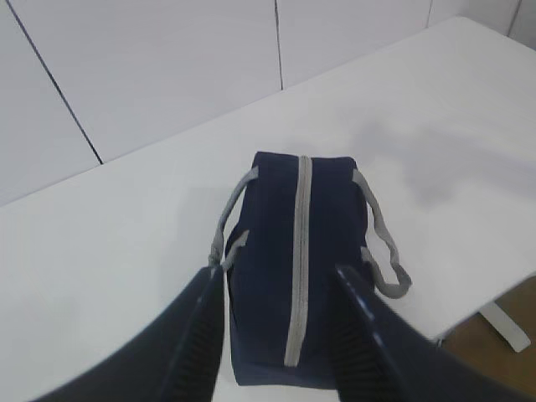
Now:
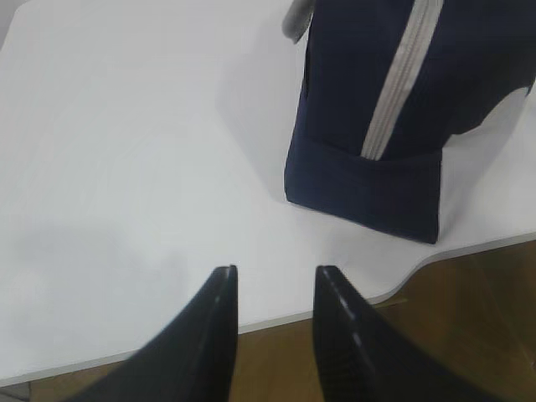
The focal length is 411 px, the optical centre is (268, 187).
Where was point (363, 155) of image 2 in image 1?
[285, 364]
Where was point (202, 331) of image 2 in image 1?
on the gripper
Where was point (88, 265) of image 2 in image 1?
out of view
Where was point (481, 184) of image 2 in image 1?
hidden
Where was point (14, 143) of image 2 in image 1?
out of view
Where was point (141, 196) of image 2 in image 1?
out of view
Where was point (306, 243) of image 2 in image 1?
out of view
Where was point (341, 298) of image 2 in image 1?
on the gripper
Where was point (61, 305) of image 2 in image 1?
out of view
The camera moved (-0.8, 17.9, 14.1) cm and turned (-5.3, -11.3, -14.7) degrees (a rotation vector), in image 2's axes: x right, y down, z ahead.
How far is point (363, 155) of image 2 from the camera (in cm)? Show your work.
Same point in image 1: (285, 364)
Lens distortion: small
Corrected for the turn = (285, 364) rotated by (5.3, 11.3, 14.7) degrees = (324, 332)
Parallax in y = 332 - 155 = 177 px
Pixels from centre = 332 - 187 = 145 px
Depth = (focal length × move down - pixels from centre × move ahead) / parallax = (411 × 17.9 - 145 × 14.1) / 177 = (7356.9 - 2044.5) / 177 = 5312.4 / 177 = 30.0 cm
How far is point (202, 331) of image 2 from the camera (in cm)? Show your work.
Same point in image 1: it moves with the camera, so can't triangulate
Estimated depth ≈ 8.2 cm
